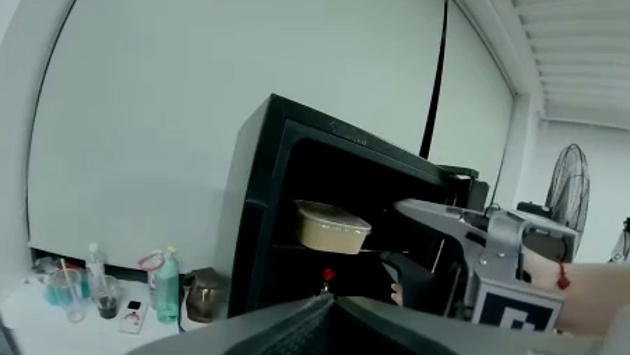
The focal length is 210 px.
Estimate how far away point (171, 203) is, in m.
0.611
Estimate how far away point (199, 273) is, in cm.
65.4
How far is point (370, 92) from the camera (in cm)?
93.5
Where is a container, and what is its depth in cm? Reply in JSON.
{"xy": [326, 228], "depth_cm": 29.4}
